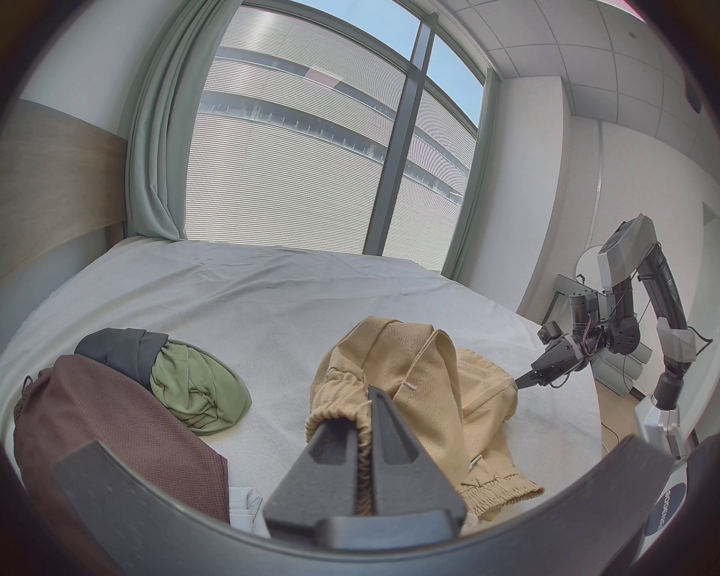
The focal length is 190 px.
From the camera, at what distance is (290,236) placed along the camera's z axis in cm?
119.8

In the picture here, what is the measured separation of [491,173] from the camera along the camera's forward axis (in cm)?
162.8

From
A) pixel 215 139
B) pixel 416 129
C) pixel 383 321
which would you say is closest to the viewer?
pixel 383 321

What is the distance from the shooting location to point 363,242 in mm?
1563

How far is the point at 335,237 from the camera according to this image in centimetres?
139.7

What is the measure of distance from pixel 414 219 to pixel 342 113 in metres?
1.021

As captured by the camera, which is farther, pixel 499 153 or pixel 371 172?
pixel 499 153

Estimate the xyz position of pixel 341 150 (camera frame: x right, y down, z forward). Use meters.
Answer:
(-0.125, -0.934, 1.147)

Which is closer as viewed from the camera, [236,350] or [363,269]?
[236,350]

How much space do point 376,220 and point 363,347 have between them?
149.1cm

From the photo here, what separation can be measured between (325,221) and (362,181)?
421 millimetres

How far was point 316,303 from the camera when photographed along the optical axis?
51.6cm

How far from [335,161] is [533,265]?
193.1 centimetres

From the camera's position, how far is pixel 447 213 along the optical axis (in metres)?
1.835

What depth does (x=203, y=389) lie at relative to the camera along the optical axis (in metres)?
0.171

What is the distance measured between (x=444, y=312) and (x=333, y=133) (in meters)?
1.272

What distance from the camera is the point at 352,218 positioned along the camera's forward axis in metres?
1.417

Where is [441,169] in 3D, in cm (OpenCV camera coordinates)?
(77.5, -112.4, 157.8)

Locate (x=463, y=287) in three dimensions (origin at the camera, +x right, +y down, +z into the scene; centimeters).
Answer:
(68.1, -0.5, 117.8)

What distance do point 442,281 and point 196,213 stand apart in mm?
1502

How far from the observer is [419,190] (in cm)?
153.0

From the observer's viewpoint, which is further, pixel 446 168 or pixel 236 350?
pixel 446 168

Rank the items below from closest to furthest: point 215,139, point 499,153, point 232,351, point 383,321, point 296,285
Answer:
point 383,321 < point 232,351 < point 296,285 < point 215,139 < point 499,153
